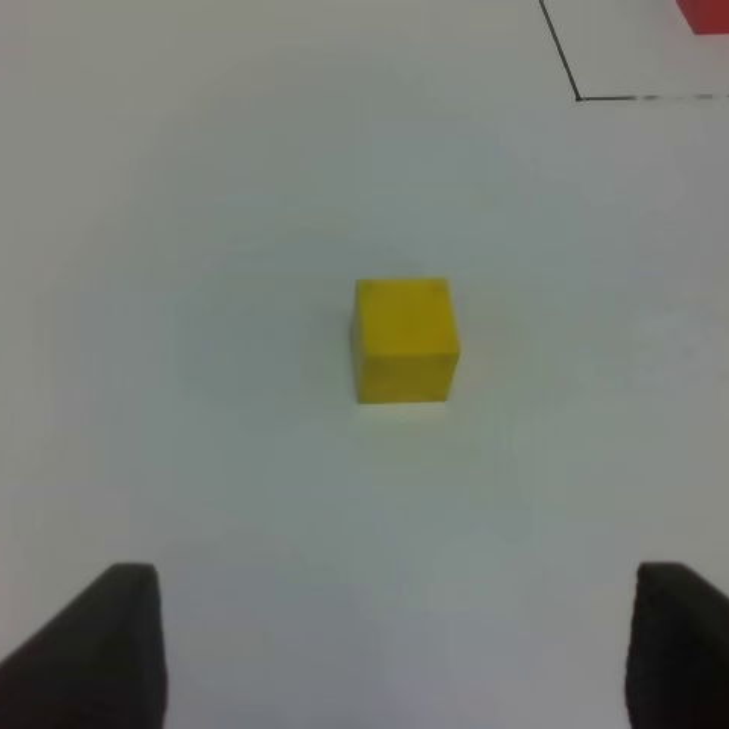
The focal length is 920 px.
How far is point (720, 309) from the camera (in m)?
0.45
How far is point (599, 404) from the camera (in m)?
0.41
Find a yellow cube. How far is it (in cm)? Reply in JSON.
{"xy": [404, 325], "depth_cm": 37.7}
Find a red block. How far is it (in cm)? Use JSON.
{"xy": [711, 23], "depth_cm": 57.0}
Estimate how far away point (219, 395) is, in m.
0.40
